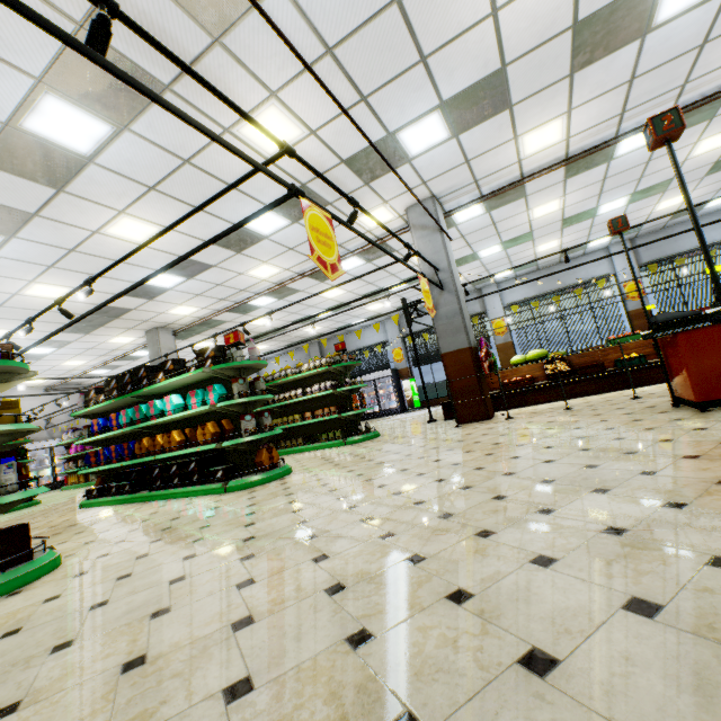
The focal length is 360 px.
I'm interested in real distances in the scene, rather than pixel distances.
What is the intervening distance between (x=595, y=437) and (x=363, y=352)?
16137 millimetres

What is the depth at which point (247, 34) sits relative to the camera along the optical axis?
390 cm

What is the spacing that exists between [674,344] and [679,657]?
4.22 meters

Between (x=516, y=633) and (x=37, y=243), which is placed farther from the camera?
(x=37, y=243)

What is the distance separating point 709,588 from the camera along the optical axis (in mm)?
1233

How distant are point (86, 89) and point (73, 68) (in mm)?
258

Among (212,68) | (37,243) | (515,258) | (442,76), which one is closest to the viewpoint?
(212,68)

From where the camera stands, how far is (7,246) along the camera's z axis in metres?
6.56

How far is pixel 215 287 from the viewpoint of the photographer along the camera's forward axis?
409 inches

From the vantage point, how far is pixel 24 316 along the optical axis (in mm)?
9547

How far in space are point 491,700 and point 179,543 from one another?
9.99ft

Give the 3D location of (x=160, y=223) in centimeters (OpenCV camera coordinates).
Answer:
(-381, -261, 687)

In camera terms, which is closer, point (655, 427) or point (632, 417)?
point (655, 427)

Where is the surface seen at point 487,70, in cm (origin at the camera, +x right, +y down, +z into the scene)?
(176, -404, 502)

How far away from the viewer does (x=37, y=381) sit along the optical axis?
16547 mm

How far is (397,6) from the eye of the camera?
3943 millimetres

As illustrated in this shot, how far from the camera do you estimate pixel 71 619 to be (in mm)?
2105

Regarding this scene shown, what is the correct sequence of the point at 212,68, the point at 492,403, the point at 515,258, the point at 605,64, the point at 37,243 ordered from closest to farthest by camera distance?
the point at 212,68 < the point at 605,64 < the point at 37,243 < the point at 492,403 < the point at 515,258

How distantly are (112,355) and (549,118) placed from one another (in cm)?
1662

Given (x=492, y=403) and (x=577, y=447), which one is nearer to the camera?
(x=577, y=447)

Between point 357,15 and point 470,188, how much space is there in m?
4.75

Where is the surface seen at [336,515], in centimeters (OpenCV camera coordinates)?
(-20, 130, 303)

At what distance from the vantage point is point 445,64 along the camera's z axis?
4.79 metres
